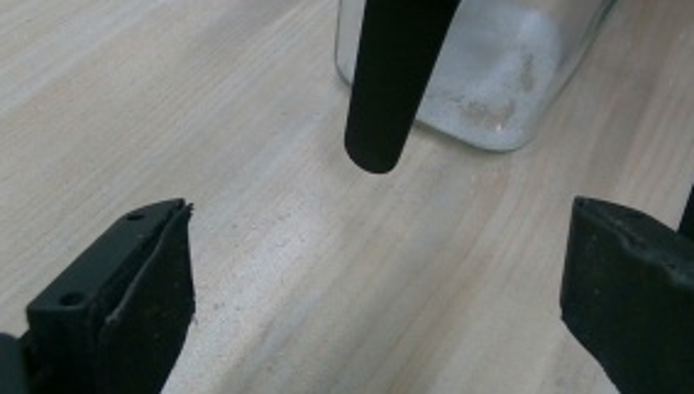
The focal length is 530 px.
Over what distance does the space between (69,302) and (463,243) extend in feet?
0.372

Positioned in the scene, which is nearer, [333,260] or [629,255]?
[629,255]

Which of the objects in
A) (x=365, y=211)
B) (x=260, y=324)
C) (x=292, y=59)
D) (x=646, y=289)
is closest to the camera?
(x=646, y=289)

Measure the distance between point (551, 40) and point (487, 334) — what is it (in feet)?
0.256

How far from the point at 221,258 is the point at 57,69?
0.092 meters

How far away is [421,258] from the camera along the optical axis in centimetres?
15.1

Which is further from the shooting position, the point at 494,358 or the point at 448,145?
the point at 448,145

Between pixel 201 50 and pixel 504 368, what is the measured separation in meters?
0.142

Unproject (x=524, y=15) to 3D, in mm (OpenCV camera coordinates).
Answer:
(44, -45, 131)

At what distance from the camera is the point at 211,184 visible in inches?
6.19

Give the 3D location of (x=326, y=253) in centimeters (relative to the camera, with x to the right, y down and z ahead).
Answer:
(-0.6, 1.6, 14.9)

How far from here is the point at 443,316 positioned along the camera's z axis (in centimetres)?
14.2

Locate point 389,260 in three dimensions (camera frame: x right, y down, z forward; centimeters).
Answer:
(1.2, 1.8, 15.0)

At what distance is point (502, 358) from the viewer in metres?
0.138

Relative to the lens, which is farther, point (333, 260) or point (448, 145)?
point (448, 145)

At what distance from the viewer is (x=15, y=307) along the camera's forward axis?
132 mm

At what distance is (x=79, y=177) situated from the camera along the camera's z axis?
6.06 inches

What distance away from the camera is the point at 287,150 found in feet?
0.546

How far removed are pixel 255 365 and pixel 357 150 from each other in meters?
0.060

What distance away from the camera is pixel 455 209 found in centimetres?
16.1

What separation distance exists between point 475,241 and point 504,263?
1.0 cm

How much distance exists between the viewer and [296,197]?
0.158 meters

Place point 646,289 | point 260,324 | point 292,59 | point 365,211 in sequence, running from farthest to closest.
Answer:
1. point 292,59
2. point 365,211
3. point 260,324
4. point 646,289
